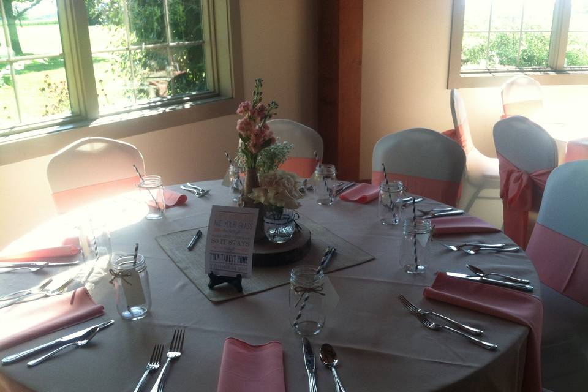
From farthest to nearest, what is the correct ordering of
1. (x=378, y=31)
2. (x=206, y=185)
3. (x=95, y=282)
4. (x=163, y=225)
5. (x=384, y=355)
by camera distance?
(x=378, y=31)
(x=206, y=185)
(x=163, y=225)
(x=95, y=282)
(x=384, y=355)

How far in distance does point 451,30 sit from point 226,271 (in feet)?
11.8

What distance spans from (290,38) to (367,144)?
1.08m

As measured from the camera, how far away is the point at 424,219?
178 cm

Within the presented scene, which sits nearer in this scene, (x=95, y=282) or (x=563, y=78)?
(x=95, y=282)

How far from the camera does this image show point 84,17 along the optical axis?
282 cm

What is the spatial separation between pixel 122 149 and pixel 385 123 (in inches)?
100

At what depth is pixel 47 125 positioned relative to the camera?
2.81 m

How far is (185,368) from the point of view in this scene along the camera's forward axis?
1.07 meters

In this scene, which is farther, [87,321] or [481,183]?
[481,183]

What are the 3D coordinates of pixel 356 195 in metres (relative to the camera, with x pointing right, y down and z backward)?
(0.24, 0.00, -2.07)

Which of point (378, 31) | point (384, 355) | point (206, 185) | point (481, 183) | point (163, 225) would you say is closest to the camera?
point (384, 355)

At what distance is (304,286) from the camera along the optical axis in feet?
3.93

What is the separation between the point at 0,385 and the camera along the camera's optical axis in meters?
1.10

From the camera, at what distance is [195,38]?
11.4ft

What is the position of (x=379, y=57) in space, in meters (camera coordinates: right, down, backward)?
(0.67, -1.09, -4.21)

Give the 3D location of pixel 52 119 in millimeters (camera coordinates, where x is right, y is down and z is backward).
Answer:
(-1278, -408, -2852)

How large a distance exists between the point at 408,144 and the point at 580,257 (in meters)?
0.88

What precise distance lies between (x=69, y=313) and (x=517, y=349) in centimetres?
101

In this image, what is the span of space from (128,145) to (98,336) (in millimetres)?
1352

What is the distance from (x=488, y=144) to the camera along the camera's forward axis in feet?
15.1

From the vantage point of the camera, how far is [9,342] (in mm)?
1152

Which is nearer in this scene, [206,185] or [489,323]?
[489,323]
